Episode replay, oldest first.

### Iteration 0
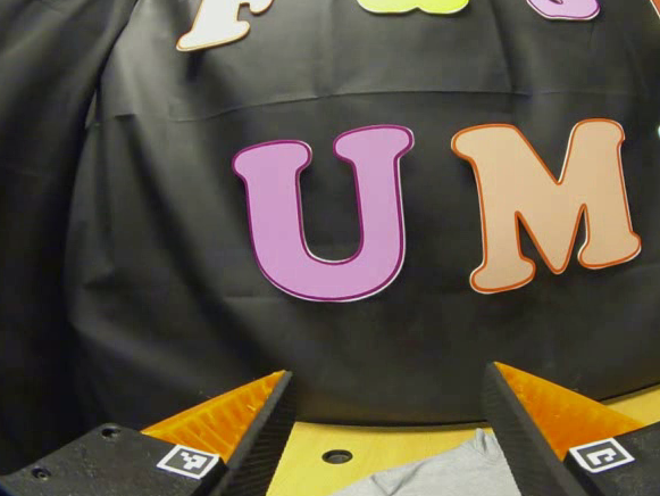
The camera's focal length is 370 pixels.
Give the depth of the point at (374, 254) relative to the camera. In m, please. 0.588m
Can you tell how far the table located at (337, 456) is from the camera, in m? 0.549m
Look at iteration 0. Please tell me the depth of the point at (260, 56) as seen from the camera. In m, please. 0.639m
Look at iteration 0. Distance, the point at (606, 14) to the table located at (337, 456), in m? 1.190m

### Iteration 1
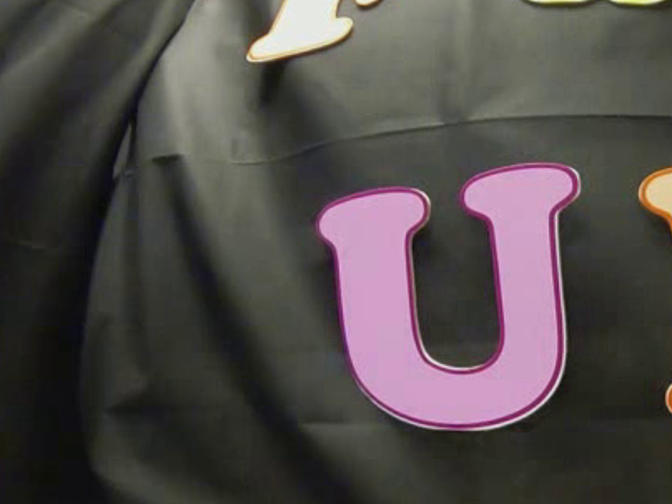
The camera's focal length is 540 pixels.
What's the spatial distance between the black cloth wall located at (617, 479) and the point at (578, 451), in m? 0.059m
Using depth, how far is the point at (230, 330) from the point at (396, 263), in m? 0.253m
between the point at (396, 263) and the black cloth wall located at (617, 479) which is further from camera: the point at (396, 263)
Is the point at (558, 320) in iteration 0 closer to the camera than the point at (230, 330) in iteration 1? yes
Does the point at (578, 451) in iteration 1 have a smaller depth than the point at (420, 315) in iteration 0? yes
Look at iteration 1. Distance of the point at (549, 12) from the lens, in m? 0.634m
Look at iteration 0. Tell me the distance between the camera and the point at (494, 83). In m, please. 0.547m
